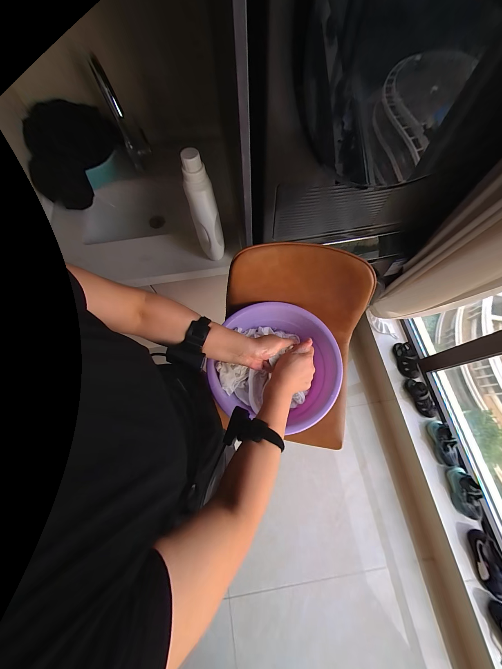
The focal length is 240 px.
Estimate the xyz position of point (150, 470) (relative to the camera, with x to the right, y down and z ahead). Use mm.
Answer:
(-105, 142, 246)

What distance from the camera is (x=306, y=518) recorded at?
1169 millimetres

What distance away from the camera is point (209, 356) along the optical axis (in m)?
0.46

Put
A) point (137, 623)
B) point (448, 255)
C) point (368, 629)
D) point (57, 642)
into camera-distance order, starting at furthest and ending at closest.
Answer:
point (368, 629), point (448, 255), point (137, 623), point (57, 642)

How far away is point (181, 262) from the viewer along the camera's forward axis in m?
0.78

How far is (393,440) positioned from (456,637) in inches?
31.78

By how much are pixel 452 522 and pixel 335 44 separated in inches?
87.92

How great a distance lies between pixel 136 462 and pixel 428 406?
1.36 meters

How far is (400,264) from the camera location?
36.65 inches

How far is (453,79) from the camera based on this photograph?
0.89 meters

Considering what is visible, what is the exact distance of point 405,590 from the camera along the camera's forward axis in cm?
108.5

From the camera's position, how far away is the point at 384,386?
1.35 m

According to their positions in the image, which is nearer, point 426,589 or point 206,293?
point 206,293

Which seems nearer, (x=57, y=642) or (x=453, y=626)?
(x=57, y=642)

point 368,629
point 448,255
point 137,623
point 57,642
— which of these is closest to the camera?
point 57,642

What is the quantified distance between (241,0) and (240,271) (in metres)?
0.35

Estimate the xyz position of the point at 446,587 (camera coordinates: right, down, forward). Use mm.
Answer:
(902, 1168, 1088)

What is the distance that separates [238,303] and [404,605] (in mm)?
1555

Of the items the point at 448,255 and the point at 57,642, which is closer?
the point at 57,642

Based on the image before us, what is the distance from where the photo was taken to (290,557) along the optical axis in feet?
3.67

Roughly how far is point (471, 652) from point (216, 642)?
112.1 cm

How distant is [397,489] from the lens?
1.22 metres

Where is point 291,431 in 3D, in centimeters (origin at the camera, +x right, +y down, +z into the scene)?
(8.9, 21.5, 52.0)
